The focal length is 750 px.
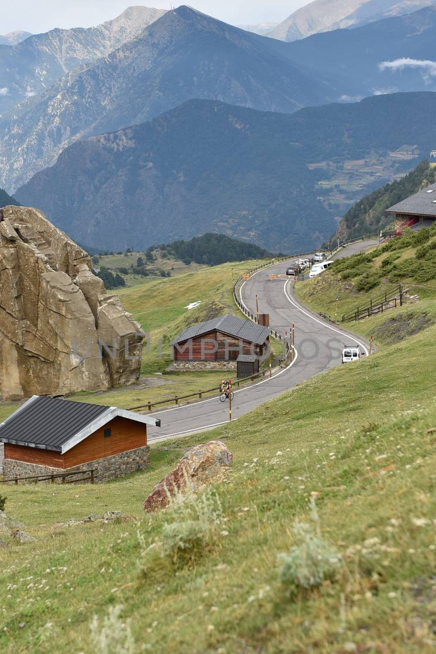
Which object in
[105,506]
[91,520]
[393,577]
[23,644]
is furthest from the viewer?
[105,506]

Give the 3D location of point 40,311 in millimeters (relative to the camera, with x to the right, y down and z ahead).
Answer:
(-16281, -1378, 68343)

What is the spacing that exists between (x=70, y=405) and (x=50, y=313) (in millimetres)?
26130

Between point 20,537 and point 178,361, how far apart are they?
53973 millimetres

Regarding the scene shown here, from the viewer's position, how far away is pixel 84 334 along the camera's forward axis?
6711 centimetres

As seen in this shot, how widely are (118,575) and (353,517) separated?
468 centimetres

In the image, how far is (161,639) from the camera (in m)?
9.74

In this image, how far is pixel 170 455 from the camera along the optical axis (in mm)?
44835

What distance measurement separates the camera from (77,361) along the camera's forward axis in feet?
218

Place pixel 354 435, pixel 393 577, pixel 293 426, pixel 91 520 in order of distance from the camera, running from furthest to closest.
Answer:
1. pixel 293 426
2. pixel 91 520
3. pixel 354 435
4. pixel 393 577

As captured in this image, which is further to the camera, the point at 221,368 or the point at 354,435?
the point at 221,368

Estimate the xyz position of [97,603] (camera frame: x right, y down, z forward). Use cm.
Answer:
(-205, 471, 1262)

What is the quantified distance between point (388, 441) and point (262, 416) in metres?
28.6

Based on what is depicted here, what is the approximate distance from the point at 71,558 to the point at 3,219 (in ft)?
199

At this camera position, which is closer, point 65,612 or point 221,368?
point 65,612

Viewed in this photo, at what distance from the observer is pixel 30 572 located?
16528 mm

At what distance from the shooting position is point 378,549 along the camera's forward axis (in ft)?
31.5

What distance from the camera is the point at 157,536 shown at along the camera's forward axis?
14607 millimetres

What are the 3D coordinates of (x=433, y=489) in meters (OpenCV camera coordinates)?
(3.29, 2.48, 11.42)

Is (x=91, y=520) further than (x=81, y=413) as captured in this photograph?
No

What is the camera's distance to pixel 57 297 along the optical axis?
220ft

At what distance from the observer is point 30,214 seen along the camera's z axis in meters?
73.6

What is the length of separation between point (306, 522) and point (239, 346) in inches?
2460
